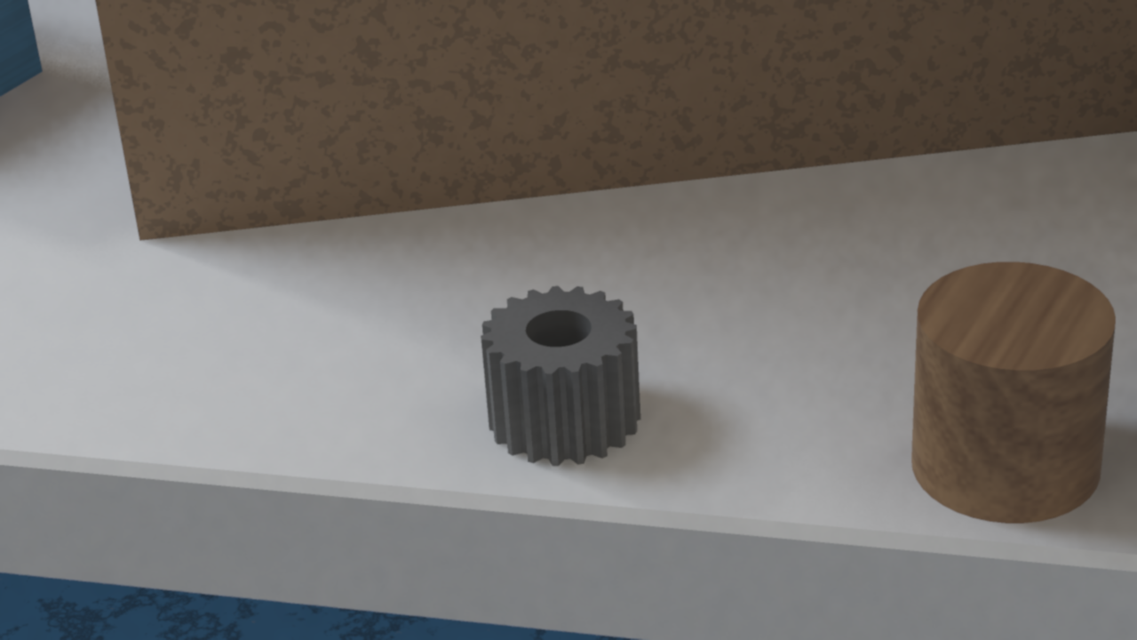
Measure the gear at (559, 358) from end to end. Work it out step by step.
Real span ≈ 3.2 cm
Edges: (556, 286), (564, 459)
Apparent span = √((564 − 556)² + (459 − 286)²) = 173 px
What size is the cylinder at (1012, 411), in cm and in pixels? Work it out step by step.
Real span ≈ 4.4 cm
Edges: (1008, 523), (1018, 263)
Apparent span = √((1018 − 1008)² + (523 − 263)²) = 260 px
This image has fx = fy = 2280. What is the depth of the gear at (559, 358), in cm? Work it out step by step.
Depth = focal length × real span / apparent span = 2280 × 3.2 / 173 = 42.2 cm
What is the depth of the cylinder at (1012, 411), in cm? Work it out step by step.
Depth = focal length × real span / apparent span = 2280 × 4.4 / 260 = 38.6 cm
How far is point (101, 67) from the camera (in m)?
0.539
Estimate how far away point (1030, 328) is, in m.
0.374
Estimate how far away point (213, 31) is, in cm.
44.9
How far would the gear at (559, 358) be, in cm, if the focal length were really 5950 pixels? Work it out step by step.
Depth = focal length × real span / apparent span = 5950 × 3.2 / 173 = 110.1 cm
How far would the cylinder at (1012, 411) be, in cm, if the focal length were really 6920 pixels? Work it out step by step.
Depth = focal length × real span / apparent span = 6920 × 4.4 / 260 = 117.1 cm
